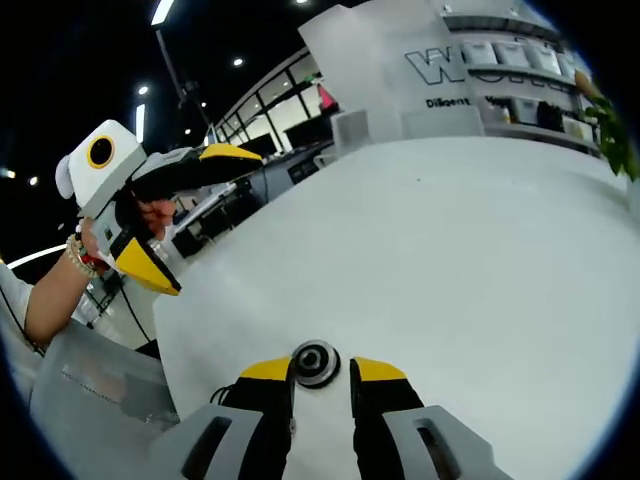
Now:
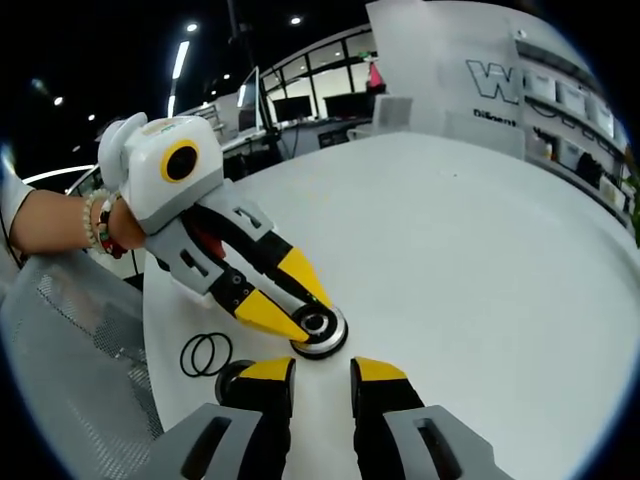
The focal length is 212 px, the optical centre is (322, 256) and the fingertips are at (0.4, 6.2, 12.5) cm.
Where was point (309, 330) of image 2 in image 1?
[306, 366]
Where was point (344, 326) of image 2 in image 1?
[336, 357]
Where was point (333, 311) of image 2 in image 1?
[323, 345]
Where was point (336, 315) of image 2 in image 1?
[328, 350]
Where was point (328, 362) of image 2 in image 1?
[326, 389]
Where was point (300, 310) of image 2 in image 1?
[297, 350]
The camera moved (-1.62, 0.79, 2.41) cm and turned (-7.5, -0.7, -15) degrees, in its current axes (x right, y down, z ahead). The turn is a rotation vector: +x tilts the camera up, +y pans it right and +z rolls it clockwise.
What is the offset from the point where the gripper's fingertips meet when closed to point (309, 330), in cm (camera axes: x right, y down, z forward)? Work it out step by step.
Same point in image 1: (306, 366)
Lens distortion: too large to triangulate
Depth by eye ≈ 13.5 cm
Right of the camera ≈ -0.9 cm
Down from the camera ≈ 5.0 cm
From the fingertips = (right, down, depth) - fingertips = (-0.9, 5.0, 13.5) - (0.4, 6.2, 12.5) = (-1.3, -1.2, 1.0) cm
Would the fingertips close on that exact spot? maybe
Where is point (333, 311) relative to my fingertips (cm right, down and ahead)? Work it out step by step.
Same point in image 1: (323, 345)
Lens distortion: too large to triangulate
Depth by eye ≈ 14.4 cm
Right of the camera ≈ 0.8 cm
Down from the camera ≈ 3.9 cm
From the fingertips = (right, down, depth) - fingertips = (0.8, 3.9, 14.4) - (0.4, 6.2, 12.5) = (0.4, -2.3, 1.9) cm
Would the fingertips close on that exact spot? no
